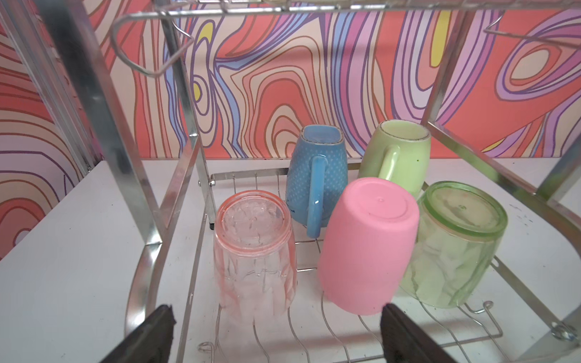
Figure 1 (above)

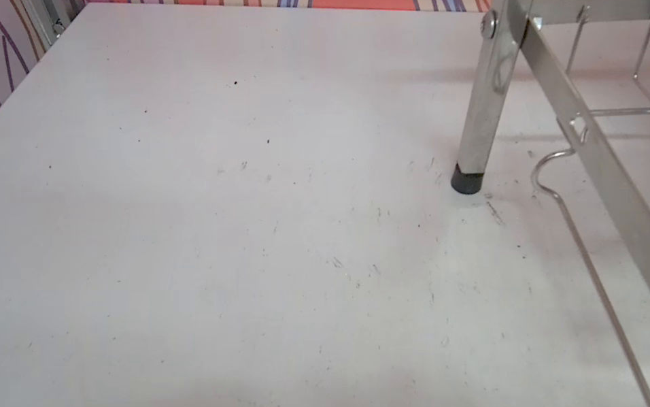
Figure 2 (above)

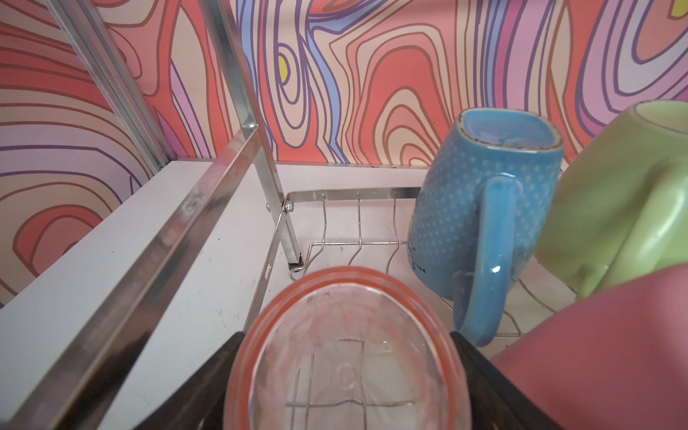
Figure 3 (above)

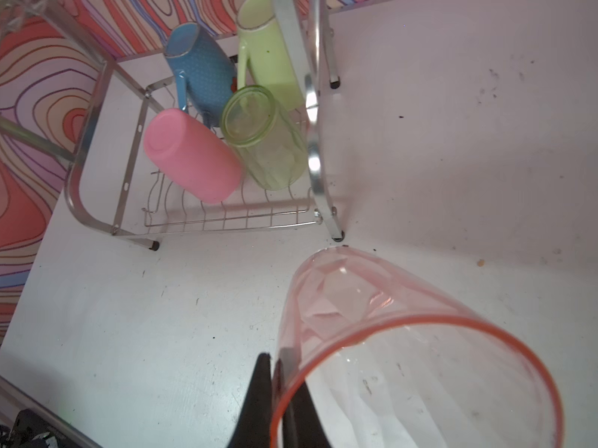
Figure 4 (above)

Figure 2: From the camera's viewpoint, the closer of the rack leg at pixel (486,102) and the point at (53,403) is the point at (53,403).
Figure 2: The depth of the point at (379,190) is 10 in.
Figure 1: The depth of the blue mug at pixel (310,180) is 10 in.
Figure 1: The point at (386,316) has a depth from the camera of 4 in.
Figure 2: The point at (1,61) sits 15 in from the camera.
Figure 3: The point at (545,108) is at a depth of 14 in.
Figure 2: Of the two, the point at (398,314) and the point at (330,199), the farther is the point at (330,199).
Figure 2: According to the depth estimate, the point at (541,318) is 8 in from the camera.
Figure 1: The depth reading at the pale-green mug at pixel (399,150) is 11 in.
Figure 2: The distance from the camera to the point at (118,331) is 8 in.
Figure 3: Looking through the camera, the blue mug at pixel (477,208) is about 5 in away.
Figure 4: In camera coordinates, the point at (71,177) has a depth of 11 in.
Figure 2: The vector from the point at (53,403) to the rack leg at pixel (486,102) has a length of 9 in.
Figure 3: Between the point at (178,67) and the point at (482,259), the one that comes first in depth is the point at (482,259).
